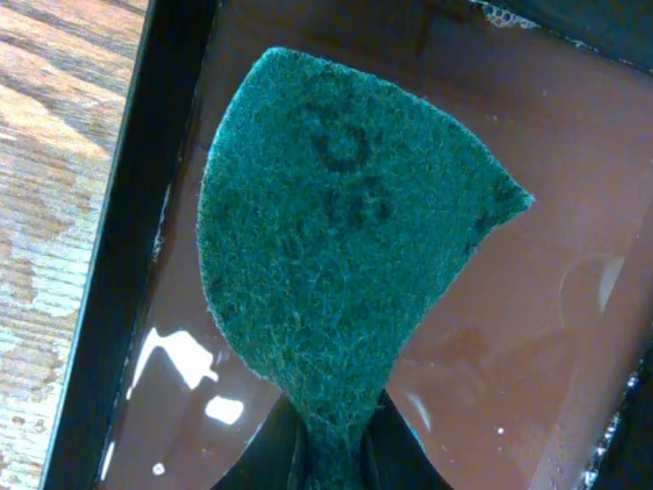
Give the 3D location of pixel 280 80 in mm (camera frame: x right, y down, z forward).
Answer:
(-8, -28, 77)

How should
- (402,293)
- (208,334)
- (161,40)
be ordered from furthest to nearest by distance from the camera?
(208,334) > (161,40) > (402,293)

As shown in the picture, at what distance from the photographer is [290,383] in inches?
2.84

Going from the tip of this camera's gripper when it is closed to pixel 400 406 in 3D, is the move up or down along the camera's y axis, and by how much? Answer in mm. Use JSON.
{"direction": "down", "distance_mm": 24}

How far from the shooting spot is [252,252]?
74mm

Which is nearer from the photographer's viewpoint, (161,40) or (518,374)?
(161,40)

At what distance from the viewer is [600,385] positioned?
15.8 cm

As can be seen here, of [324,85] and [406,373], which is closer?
[324,85]

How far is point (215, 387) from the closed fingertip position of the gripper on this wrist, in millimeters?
68

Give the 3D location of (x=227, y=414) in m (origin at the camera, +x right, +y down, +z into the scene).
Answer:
(-0.034, 0.058, 0.152)

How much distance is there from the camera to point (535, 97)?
0.457 ft

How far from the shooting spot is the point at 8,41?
13.3cm

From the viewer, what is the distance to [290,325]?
0.237ft

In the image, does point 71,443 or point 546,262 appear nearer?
point 71,443

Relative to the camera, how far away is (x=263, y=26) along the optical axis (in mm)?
129

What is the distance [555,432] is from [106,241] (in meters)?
0.164

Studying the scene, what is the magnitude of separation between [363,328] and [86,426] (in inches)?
4.04

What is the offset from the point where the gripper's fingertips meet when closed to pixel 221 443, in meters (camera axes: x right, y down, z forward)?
(-0.037, 0.035, 0.059)

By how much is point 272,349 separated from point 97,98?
109 mm

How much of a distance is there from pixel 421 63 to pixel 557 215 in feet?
0.224

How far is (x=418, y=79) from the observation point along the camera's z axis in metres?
0.136

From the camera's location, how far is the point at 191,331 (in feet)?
0.475

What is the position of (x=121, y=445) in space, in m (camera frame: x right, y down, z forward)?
(-0.069, 0.068, 0.149)

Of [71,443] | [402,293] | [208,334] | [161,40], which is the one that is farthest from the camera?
[208,334]

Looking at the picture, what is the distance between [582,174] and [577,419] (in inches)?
3.53

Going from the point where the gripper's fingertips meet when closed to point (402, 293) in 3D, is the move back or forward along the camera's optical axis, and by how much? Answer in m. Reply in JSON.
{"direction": "back", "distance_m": 0.022}

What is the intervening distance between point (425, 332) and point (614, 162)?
85 mm
